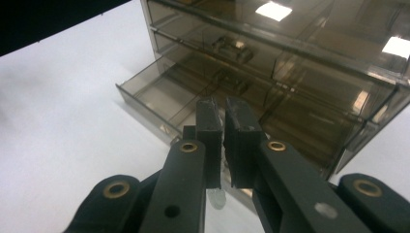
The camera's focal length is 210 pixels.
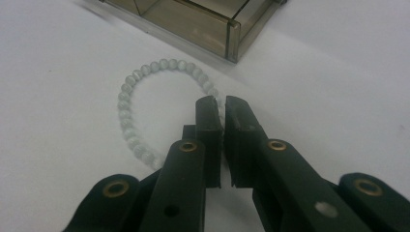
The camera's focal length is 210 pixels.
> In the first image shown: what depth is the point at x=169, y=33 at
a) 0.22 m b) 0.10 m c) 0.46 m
a
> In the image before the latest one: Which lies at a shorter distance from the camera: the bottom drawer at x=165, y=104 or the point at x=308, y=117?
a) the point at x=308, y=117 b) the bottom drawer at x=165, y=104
a
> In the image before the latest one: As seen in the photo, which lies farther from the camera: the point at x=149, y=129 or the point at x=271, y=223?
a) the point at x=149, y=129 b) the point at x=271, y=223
a
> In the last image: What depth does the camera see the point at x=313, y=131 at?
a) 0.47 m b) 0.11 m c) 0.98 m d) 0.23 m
b
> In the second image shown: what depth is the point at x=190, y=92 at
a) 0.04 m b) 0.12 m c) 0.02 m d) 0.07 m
b
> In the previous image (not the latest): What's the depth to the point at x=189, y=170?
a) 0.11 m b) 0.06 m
b
